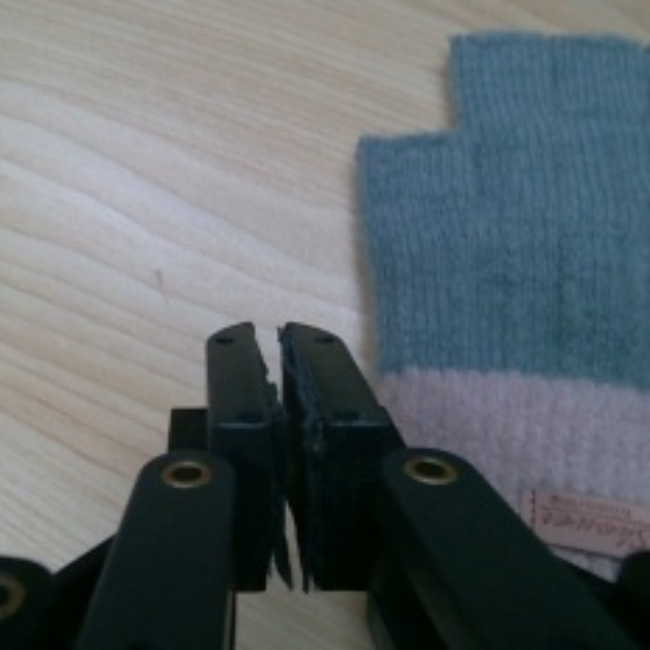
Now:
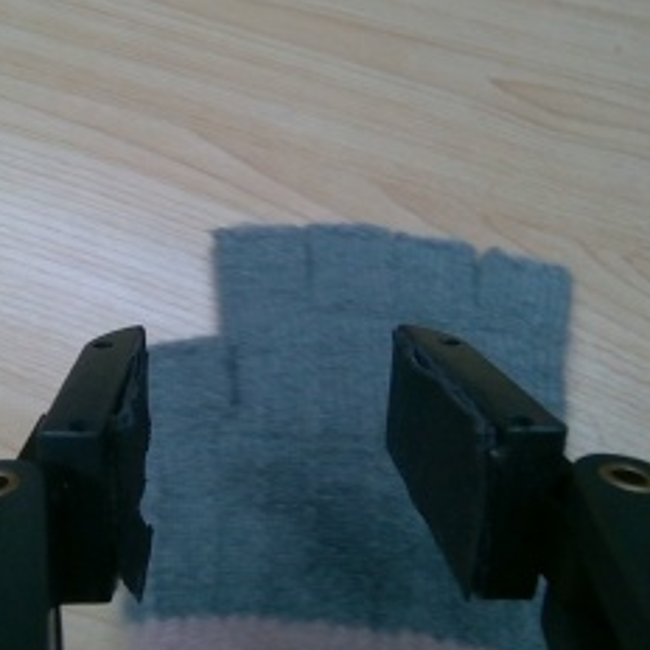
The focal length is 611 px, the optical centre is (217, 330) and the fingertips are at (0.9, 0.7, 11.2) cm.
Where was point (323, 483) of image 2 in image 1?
[582, 262]
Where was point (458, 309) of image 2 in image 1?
out of view
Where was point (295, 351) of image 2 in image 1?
[544, 149]
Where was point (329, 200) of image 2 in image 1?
[564, 21]
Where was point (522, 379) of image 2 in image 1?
out of view
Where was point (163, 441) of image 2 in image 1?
[408, 224]
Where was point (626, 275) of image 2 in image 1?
out of view
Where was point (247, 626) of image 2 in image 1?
[509, 379]
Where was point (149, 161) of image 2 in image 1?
out of view
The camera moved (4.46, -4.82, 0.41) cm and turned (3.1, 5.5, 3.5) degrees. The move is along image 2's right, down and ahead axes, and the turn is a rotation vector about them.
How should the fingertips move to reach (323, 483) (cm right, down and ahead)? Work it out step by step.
Match in image 1: (582, 262)
Lens distortion: small
Without the rotation = (582, 262) rotated by (-3.1, -5.5, -3.5) degrees = (501, 279)
Shift in y = 279 - 483 = -204 px
Pixels from centre = 279 - 330 = -51 px
Depth = (focal length * move down - pixels from centre * move ahead) / shift = (611 * (-4.82) - (-51) * 0.41) / (-204) = (-2945.02 - (-20.91)) / (-204) = -2924.11 / (-204) = 14.3 cm
Right of the camera = (x - centre x) * depth / focal length = (323 - 217) * 14.3 / 611 = 2.5 cm
Down from the camera = (y - centre y) * depth / focal length = (483 - 330) * 14.3 / 611 = 3.6 cm
From the fingertips = (right, down, depth) - fingertips = (2.5, 3.6, 14.3) - (0.9, 0.7, 11.2) = (1.6, 2.9, 3.1) cm
Is that point where the fingertips would close? no
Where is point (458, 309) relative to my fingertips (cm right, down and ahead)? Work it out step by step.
Match in image 1: out of view, so can't triangulate
Depth ≈ 16.6 cm
Right of the camera = (x - centre x) * depth / focal length = (458 - 217) * 16.6 / 611 = 6.5 cm
Down from the camera = (y - centre y) * depth / focal length = (309 - 330) * 16.6 / 611 = -0.6 cm
From the fingertips = (right, down, depth) - fingertips = (6.5, -0.6, 16.6) - (0.9, 0.7, 11.2) = (5.6, -1.3, 5.4) cm
Is that point where the fingertips would close? no
